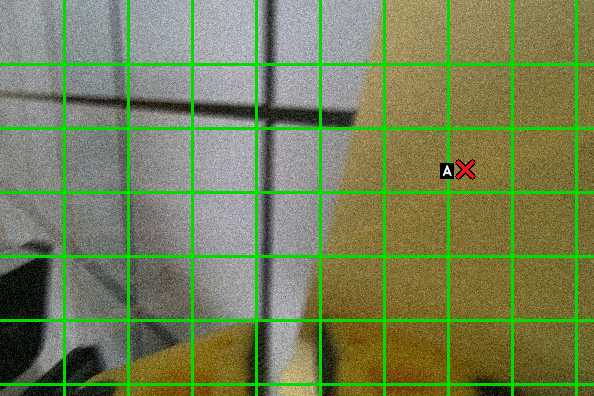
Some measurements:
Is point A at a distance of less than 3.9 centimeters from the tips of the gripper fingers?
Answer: Nope
